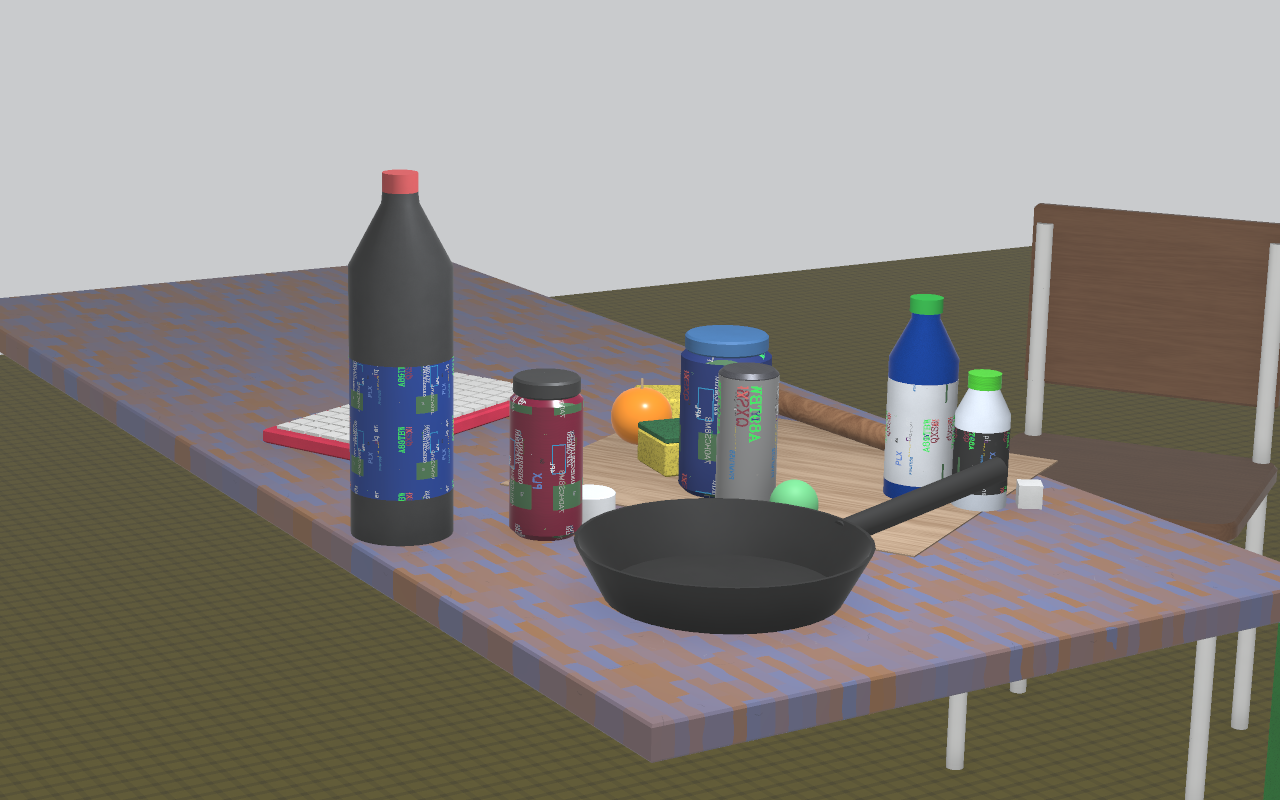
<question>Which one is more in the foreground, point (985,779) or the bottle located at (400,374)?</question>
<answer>The bottle located at (400,374), by the look of it.</answer>
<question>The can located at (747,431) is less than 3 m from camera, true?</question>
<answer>yes</answer>
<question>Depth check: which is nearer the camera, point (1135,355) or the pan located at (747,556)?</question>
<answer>That's the pan located at (747,556).</answer>
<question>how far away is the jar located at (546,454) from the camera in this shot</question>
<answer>Somewhere near 2.07 m.</answer>
